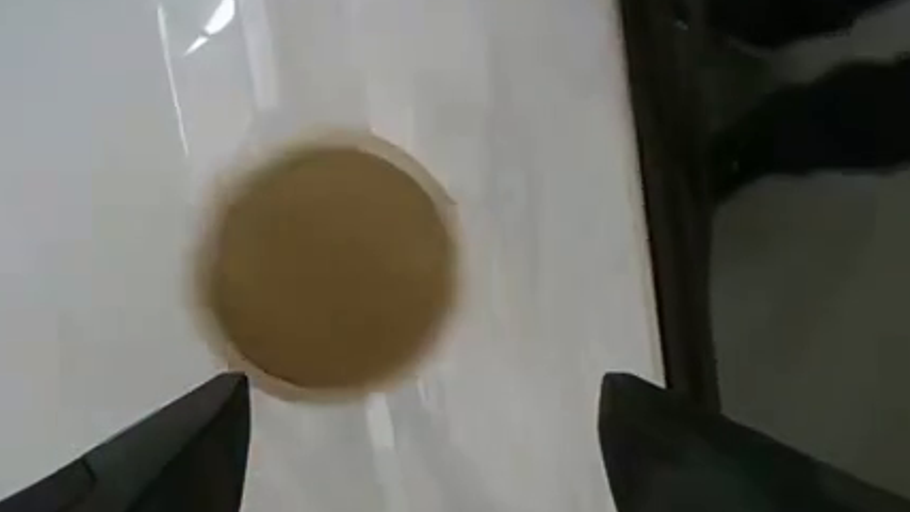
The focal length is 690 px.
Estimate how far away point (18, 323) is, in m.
0.25
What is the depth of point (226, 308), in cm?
14.4
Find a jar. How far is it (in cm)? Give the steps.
Pixel: (331, 269)
Opposite edges: (199, 302), (457, 237)
Apparent size = √((457 − 199)² + (302 − 237)²) = 266 px
Physical size ≈ 5.6 cm
Distance from the camera = focal length × physical size / apparent size = 690 × 5.6 / 266 = 14.5 cm
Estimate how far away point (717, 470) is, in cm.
7.6
